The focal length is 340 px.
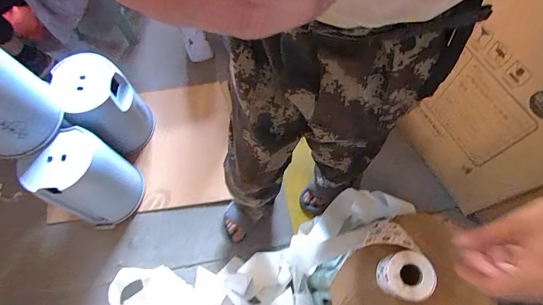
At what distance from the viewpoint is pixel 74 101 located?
3.821ft

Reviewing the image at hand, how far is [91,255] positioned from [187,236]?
54.2cm

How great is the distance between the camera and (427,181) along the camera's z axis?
4.058 feet

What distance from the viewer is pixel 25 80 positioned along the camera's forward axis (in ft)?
3.425

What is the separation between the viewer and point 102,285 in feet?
4.171

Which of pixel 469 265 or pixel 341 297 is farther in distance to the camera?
pixel 341 297

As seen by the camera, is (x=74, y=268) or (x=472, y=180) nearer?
(x=472, y=180)

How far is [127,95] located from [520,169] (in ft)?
4.195

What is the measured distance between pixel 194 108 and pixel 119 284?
2.536 ft

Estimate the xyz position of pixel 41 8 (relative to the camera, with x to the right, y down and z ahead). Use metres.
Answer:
(-0.885, -0.554, 1.335)

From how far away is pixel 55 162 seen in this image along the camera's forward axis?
108.7cm

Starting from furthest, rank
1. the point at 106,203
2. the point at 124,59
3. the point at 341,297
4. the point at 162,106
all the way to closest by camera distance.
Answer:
the point at 124,59
the point at 162,106
the point at 106,203
the point at 341,297

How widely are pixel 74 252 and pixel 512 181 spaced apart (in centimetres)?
164.8

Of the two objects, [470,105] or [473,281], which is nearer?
[473,281]

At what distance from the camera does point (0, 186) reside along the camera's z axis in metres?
1.532

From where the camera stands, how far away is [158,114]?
58.98 inches

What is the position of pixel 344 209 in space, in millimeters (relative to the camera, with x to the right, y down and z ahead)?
(271, 212, 1240)

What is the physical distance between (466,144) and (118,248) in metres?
1.298

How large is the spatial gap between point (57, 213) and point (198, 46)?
0.904 m

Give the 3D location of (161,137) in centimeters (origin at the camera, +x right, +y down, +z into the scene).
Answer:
(-47.9, -6.5, 149.0)

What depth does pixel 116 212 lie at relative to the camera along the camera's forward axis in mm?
1275

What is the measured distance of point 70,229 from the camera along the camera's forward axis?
1425mm

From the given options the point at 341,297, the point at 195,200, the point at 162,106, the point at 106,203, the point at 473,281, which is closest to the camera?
the point at 473,281
